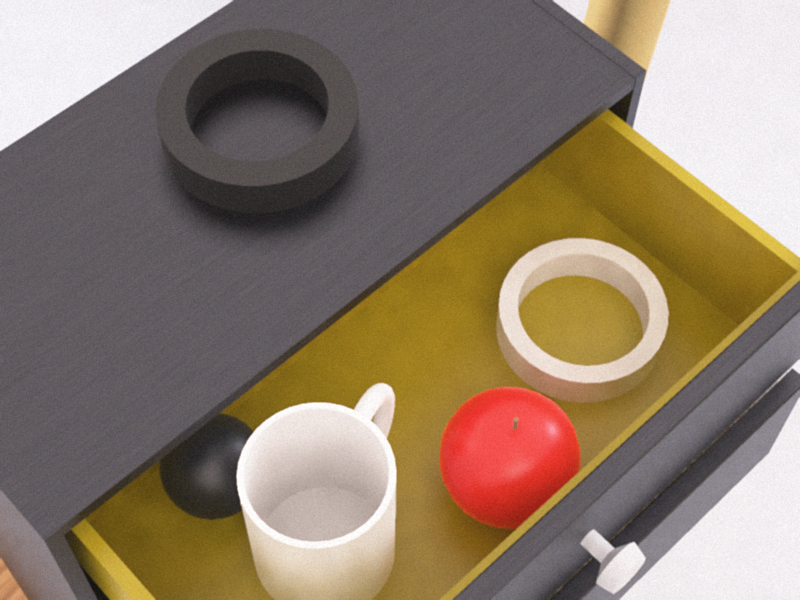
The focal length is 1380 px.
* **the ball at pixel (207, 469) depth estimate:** 710 mm.
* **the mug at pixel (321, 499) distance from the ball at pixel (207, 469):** 75 mm.
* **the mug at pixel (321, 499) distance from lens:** 755 mm.
